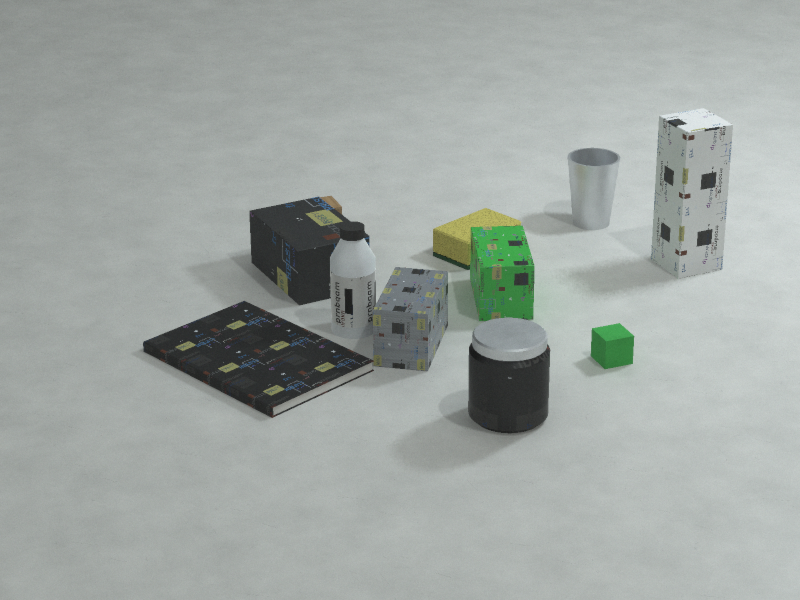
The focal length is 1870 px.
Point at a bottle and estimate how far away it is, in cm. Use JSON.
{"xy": [352, 283], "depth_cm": 223.5}
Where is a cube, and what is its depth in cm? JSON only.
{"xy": [612, 346], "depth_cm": 218.2}
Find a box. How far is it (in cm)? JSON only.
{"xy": [297, 246], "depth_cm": 233.2}
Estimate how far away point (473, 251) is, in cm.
235.8
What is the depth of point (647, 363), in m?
2.205
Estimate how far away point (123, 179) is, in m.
2.741
